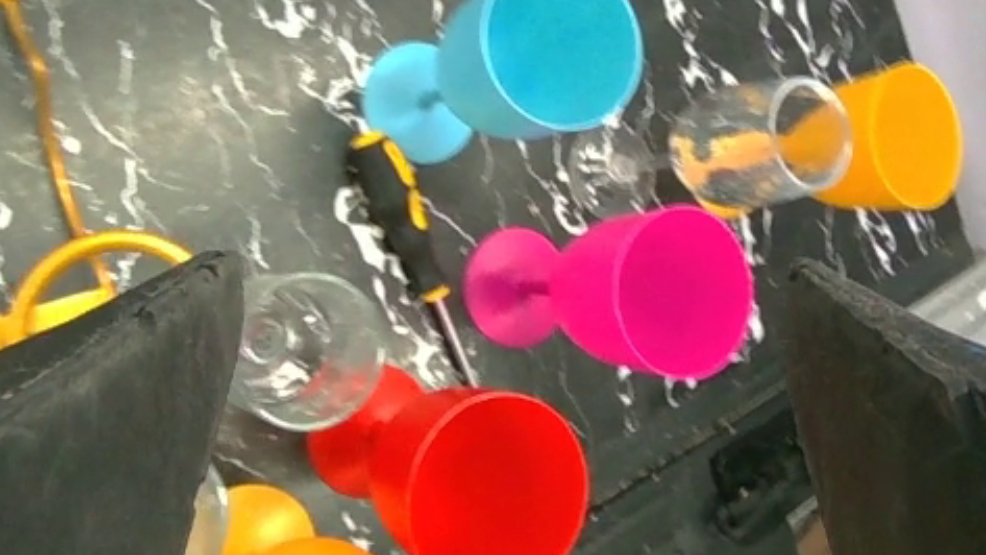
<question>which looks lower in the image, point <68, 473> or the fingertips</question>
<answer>Point <68, 473> is lower in the image.</answer>
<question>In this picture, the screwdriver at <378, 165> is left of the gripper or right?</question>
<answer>For the screwdriver at <378, 165>, it's left.</answer>
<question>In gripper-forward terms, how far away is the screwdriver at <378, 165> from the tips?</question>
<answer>245 mm forward.</answer>
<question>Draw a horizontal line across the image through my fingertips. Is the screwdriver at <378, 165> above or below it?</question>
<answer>In the image, the screwdriver at <378, 165> is above the fingertips.</answer>
